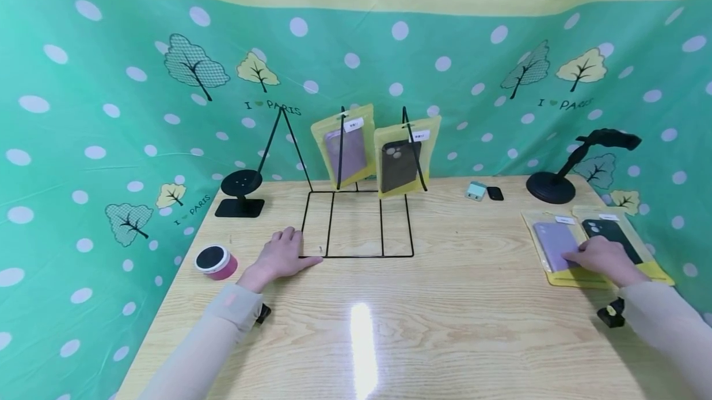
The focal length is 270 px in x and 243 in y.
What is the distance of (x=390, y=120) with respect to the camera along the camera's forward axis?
1.820 ft

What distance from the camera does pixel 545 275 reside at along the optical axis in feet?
1.736

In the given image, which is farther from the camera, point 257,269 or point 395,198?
point 395,198

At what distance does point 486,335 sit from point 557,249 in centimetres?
26.3

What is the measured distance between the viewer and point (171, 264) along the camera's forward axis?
693mm

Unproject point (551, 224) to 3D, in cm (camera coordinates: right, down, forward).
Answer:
(44.7, 6.2, 60.0)

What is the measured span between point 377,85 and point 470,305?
0.490 meters

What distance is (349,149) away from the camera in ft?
1.772

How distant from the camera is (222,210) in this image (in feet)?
2.264

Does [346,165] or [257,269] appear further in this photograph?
[346,165]

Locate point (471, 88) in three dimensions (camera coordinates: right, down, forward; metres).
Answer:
(0.219, -0.235, 0.499)

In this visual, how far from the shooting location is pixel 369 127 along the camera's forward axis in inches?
20.23

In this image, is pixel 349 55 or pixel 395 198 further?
pixel 395 198

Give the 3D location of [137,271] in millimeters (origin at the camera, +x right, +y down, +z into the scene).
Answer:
(-458, 165, 578)

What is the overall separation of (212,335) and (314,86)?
0.472 m

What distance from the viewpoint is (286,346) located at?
478 millimetres

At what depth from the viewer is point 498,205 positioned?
662 millimetres

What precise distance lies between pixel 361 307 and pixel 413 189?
28.6 centimetres

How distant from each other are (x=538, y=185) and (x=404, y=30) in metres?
0.525

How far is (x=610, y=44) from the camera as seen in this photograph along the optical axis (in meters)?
0.456

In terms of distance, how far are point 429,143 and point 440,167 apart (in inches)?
8.85

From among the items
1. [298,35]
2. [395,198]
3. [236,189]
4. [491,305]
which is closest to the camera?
[298,35]

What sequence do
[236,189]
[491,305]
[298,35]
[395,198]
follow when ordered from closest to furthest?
[298,35], [491,305], [236,189], [395,198]
